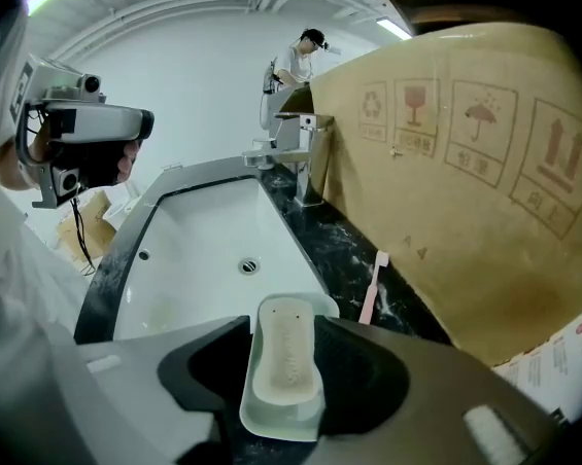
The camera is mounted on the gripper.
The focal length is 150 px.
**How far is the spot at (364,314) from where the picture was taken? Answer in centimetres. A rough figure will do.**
Measured from the camera, the spot at (364,314) is 15 cm away.

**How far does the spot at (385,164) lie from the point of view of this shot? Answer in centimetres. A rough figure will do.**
The spot at (385,164) has a depth from the camera of 17 cm.

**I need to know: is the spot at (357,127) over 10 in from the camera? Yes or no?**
no

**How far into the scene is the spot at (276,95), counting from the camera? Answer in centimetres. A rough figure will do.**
In this image, the depth of the spot at (276,95) is roughly 69 cm.

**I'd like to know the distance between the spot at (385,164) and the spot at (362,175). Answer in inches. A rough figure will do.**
Measured point to point, the spot at (385,164) and the spot at (362,175) are 2 in apart.

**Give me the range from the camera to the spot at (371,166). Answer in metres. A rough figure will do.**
From the viewpoint of this photo, the spot at (371,166) is 0.19 m away.

